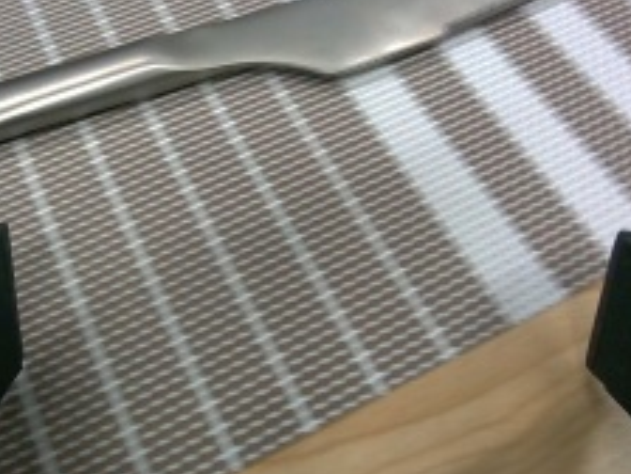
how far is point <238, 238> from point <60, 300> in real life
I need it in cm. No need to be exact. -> 3 centimeters
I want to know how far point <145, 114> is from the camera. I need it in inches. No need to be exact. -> 5 inches
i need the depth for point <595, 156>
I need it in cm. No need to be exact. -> 12 centimeters
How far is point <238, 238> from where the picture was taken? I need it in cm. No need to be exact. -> 11 centimeters
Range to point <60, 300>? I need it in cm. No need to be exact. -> 10 centimeters
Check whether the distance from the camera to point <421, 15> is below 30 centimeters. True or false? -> true
